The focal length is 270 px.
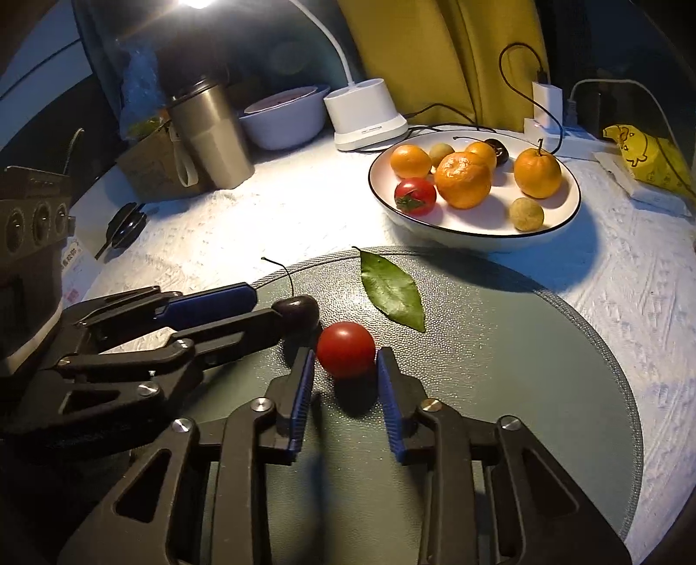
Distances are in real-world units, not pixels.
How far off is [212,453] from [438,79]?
0.427m

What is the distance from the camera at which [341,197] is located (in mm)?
247

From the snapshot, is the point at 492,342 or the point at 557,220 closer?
the point at 492,342

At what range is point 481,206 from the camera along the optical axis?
18.2 centimetres

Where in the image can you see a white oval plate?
(561, 217)

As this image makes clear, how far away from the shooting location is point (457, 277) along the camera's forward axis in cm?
15.1

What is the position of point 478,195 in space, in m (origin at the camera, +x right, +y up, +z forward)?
(0.093, 0.062, 0.164)

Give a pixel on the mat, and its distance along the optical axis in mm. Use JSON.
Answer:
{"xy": [544, 348], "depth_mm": 107}

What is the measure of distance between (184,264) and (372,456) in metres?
0.253

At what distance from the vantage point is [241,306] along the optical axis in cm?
14.4

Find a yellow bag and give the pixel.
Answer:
(644, 152)

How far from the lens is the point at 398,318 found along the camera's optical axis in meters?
0.144

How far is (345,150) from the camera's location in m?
0.321

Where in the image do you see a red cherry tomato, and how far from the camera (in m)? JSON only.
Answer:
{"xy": [346, 355], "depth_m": 0.113}

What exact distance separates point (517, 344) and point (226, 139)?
370mm

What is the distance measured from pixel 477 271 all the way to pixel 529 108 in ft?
0.952

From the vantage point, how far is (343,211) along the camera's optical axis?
231 mm

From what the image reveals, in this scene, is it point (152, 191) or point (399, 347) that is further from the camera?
point (152, 191)

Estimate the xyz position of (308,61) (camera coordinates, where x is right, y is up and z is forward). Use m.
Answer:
(-0.061, 0.373, 0.332)

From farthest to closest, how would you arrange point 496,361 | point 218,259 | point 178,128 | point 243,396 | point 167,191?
point 167,191, point 178,128, point 218,259, point 243,396, point 496,361

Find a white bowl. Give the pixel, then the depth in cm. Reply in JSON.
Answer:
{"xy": [283, 117], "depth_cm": 31.1}

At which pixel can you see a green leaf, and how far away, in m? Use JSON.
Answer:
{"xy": [394, 290], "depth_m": 0.156}

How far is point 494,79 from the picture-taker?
0.758ft
